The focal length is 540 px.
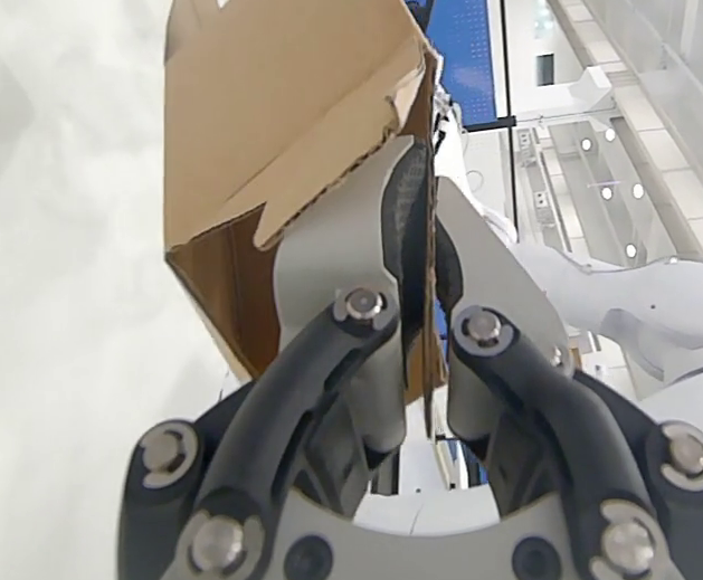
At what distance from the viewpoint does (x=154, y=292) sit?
468 millimetres

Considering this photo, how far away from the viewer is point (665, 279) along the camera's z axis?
0.579m

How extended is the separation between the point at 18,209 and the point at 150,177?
0.474 ft

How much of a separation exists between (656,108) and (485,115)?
11.228 feet

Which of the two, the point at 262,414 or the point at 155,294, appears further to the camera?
the point at 155,294

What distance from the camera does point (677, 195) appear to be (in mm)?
4878

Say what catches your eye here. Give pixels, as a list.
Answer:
- carton (283,89)

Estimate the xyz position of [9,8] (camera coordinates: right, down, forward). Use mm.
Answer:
(-203, -164, 311)

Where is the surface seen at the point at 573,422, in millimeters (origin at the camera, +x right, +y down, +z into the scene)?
(30, 18, 74)

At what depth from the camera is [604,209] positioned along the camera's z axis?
568.5 centimetres

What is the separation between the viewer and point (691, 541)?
64 mm

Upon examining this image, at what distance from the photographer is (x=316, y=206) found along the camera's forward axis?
0.351 feet

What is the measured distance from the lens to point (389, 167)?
109 mm

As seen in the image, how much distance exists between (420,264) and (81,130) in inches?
13.74

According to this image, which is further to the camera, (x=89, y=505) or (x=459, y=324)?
(x=89, y=505)

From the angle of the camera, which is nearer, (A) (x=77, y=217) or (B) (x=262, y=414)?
(B) (x=262, y=414)

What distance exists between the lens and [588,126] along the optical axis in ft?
19.566

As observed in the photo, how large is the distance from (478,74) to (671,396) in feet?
9.503
